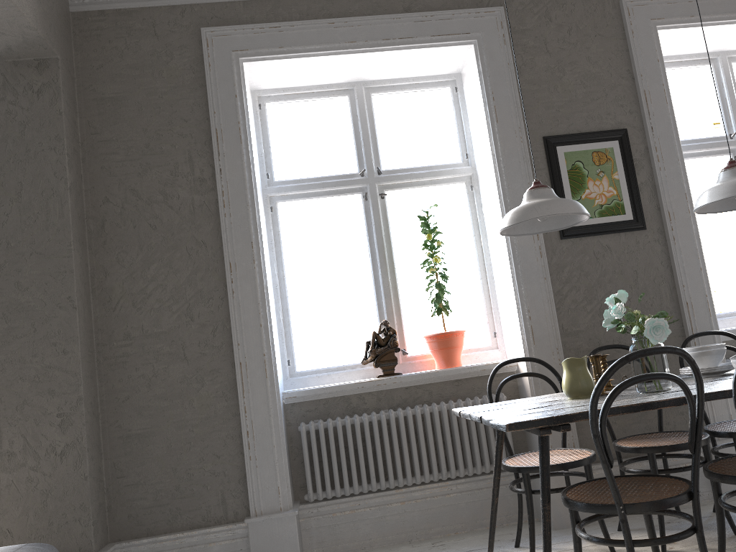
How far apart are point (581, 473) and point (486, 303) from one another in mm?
1226

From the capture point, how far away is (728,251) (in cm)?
803

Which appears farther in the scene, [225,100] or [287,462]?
[225,100]

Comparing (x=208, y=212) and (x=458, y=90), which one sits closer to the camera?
(x=208, y=212)

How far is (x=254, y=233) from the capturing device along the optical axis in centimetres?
344

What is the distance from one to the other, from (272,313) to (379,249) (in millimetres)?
808

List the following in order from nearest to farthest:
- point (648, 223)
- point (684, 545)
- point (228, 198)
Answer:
point (684, 545)
point (228, 198)
point (648, 223)

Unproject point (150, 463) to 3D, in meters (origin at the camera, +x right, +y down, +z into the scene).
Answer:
(-1.24, 0.96, 3.24)

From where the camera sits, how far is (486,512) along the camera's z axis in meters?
3.57

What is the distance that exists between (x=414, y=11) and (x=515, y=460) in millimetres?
2587

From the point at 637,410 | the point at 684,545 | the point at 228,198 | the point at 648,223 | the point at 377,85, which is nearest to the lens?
the point at 637,410

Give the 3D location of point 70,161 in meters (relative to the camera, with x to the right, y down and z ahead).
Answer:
(-1.67, -0.59, 3.27)

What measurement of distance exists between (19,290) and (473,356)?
8.08ft

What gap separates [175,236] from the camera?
342 centimetres

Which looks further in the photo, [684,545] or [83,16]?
[83,16]

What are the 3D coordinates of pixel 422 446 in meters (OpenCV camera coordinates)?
(0.15, 0.94, 3.50)

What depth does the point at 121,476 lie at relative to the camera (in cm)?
321

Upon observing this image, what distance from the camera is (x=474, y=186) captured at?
4.03 metres

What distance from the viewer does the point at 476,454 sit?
3523 mm

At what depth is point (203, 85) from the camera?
11.7 ft

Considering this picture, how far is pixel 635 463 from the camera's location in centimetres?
345

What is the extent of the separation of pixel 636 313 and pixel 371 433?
67.2 inches

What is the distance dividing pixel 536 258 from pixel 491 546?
5.07 ft
